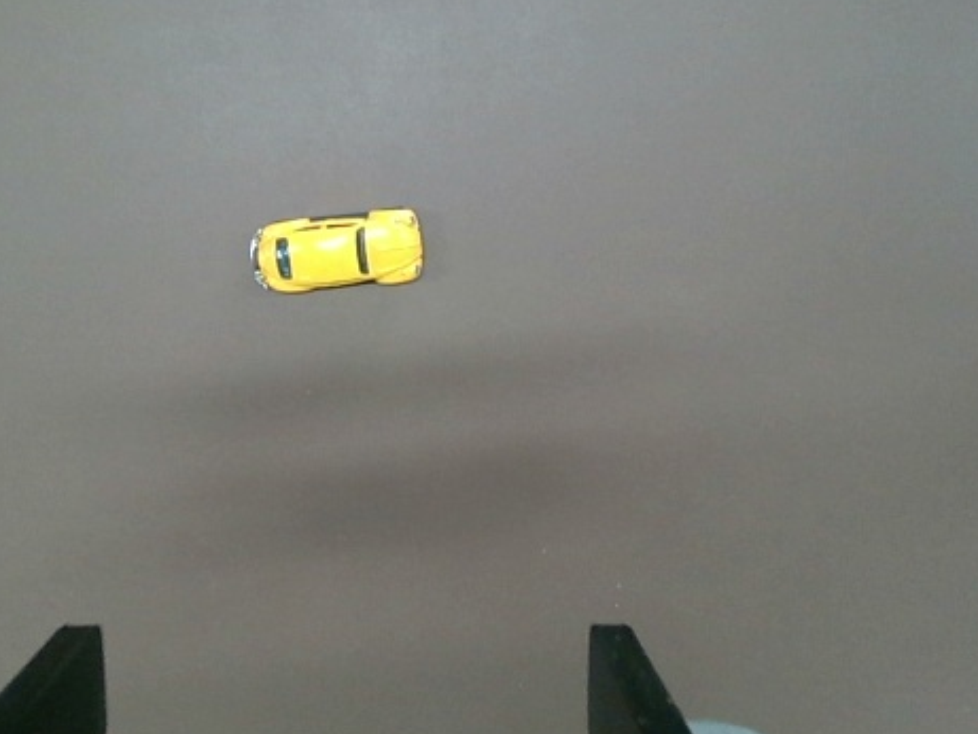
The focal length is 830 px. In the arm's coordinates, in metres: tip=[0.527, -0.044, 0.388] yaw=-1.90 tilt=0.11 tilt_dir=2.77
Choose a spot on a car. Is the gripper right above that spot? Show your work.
Car: pixel (332, 251)
Going straight down, the gripper lands at: (388, 301)
Error right in the picture ≈ -0.034 m
Error up in the picture ≈ 0.037 m
Picture right, in the arm's axes = (cos(yaw), sin(yaw)) = (cos(-1.90), sin(-1.90)) = (-0.323, -0.946)
Picture up, in the arm's axes = (-sin(yaw), cos(yaw)) = (0.946, -0.323)
Move = error right · picture right + error up · picture up = -0.034 · (-0.323, -0.946) + 0.037 · (0.946, -0.323) = (0.046, 0.020) m
New position = tip + move = (0.527, -0.044) + (0.046, 0.020) = (0.573, -0.024) m
Distance to move = √(0.046² + 0.020²) = 0.050 m
Lined up (within 0.02 m)? 0.050 ≥ 0.02, so no
